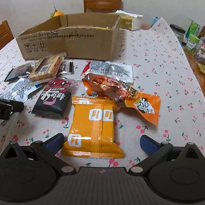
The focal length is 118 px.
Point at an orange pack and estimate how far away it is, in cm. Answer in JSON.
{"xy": [92, 126], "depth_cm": 13.2}
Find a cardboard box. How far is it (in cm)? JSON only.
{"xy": [68, 43], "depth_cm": 21.6}
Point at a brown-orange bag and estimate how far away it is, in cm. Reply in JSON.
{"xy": [119, 93], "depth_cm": 16.8}
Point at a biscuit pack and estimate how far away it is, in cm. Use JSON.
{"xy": [46, 69], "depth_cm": 18.9}
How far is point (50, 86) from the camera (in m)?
0.183
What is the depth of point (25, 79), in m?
0.209
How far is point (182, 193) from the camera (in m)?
0.032
